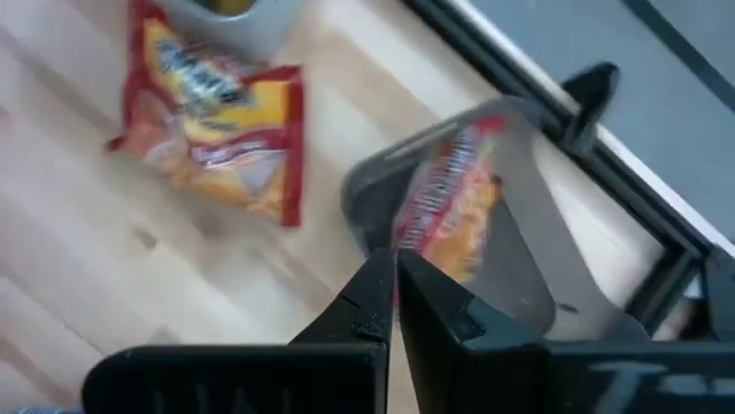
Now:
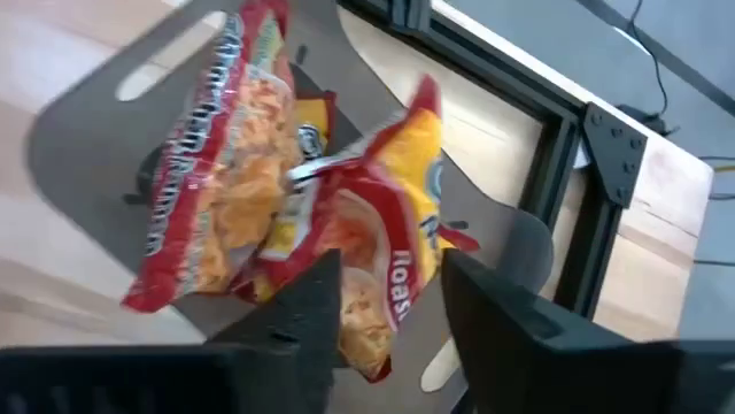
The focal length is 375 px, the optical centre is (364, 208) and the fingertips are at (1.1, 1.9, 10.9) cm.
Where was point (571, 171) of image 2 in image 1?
[681, 297]
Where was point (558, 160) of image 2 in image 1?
[672, 283]
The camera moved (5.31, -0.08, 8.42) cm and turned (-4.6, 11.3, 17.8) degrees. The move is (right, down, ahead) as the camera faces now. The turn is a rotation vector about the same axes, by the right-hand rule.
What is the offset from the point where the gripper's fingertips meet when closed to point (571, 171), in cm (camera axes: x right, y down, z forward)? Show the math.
Same point in image 1: (681, 297)
Lens distortion: small
With the camera's turn undone = (681, 297) rotated by (4.6, -11.3, -17.8) degrees = (576, 180)
Disparity in y = 180 − 171 = 9 px, too small to triangulate
Depth ≈ 26.6 cm
Right of the camera = (x − centre x) × depth ÷ focal length = (571 − 364) × 26.6 ÷ 375 = 14.7 cm
Down from the camera = (y − centre y) × depth ÷ focal length = (171 − 208) × 26.6 ÷ 375 = -2.6 cm
From the fingertips = (right, down, depth) − fingertips = (14.7, -2.6, 26.6) − (1.1, 1.9, 10.9) = (13.6, -4.5, 15.7) cm
Would the fingertips close on that exact spot? no
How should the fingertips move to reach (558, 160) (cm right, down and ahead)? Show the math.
Same point in image 1: (672, 283)
Lens distortion: small
With the camera's turn undone = (672, 283) rotated by (4.6, -11.3, -17.8) degrees = (567, 171)
Disparity in y = 171 − 160 = 11 px
Pixels from centre = 171 − 208 = -37 px
Depth = (focal length × move down − pixels from centre × move ahead) ÷ disparity = (375 × (-0.08) − (-37) × 8.42) ÷ 11 = (-30 − (-311.54)) ÷ 11 = 281.54 ÷ 11 = 25.6 cm
Right of the camera ≈ 13.4 cm
Down from the camera ≈ -3.3 cm
From the fingertips = (right, down, depth) − fingertips = (13.4, -3.3, 25.6) − (1.1, 1.9, 10.9) = (12.3, -5.2, 14.7) cm
Would the fingertips close on that exact spot? no
